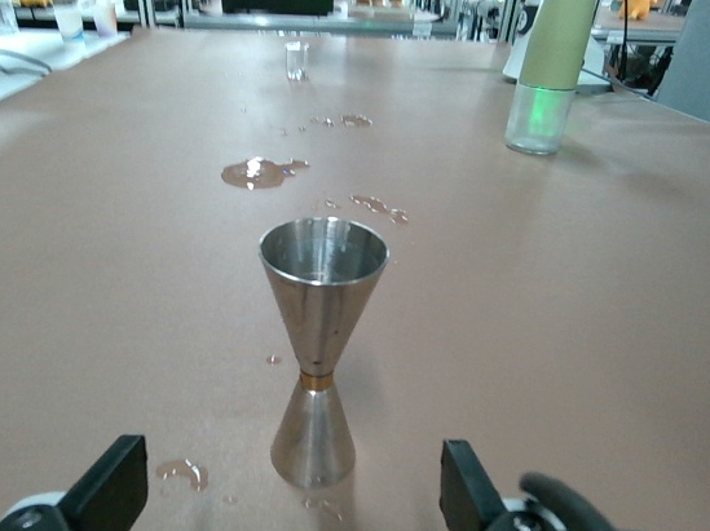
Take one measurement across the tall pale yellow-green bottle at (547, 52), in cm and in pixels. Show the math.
Actual size ≈ 6.8 cm
Edges: (526, 47), (582, 61)
Size in the image = √((582 - 526)² + (61 - 47)²) = 58 px
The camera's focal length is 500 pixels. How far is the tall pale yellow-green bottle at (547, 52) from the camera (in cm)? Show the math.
Depth = focal length × actual size / size in the image = 500 × 6.8 / 58 = 58.6 cm
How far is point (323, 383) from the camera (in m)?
0.219
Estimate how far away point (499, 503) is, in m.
0.117
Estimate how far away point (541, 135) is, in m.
0.660
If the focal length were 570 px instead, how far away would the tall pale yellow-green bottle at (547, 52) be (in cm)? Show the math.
Depth = focal length × actual size / size in the image = 570 × 6.8 / 58 = 66.8 cm
